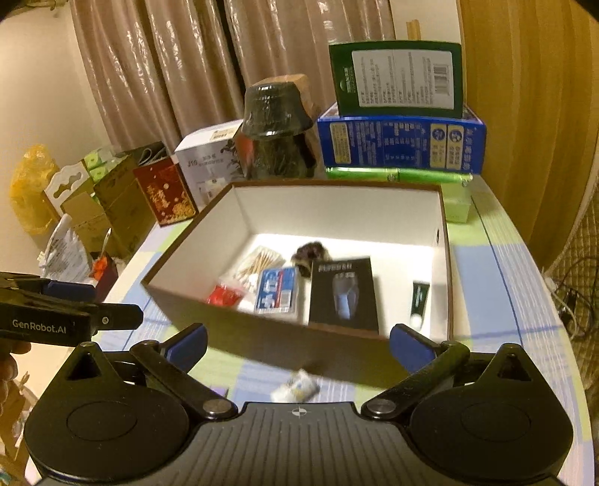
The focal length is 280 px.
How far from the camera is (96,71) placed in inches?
42.60

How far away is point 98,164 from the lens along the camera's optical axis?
1069 millimetres

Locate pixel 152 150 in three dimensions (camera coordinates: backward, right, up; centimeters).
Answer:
(-127.4, -77.7, 57.1)

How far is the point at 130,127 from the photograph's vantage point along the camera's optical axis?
1398 millimetres

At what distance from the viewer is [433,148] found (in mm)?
382

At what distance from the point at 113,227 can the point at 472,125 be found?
1235mm

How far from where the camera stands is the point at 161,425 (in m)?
0.046

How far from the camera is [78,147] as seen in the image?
49.76 inches

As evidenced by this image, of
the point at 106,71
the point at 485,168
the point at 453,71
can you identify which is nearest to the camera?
the point at 453,71

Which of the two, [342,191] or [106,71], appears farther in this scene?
[106,71]

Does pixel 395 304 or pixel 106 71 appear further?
pixel 106 71

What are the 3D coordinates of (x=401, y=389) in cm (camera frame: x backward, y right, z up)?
(-6.3, 2.7, -3.4)

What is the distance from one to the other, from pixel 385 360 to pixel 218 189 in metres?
0.455

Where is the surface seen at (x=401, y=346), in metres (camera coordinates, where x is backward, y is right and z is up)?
(-0.116, 0.047, -0.040)

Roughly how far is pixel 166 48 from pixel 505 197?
1619 millimetres

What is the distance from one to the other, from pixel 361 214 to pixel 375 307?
0.539 feet

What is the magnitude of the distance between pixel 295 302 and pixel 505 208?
0.687m

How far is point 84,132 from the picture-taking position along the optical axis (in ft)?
4.222

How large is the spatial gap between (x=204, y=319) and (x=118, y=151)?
1326 mm

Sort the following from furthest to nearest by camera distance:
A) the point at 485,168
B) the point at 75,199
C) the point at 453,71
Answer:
the point at 75,199 > the point at 485,168 > the point at 453,71

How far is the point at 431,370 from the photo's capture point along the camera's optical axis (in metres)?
0.070

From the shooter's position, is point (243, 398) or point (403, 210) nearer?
point (243, 398)

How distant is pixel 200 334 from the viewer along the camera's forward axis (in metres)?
0.114
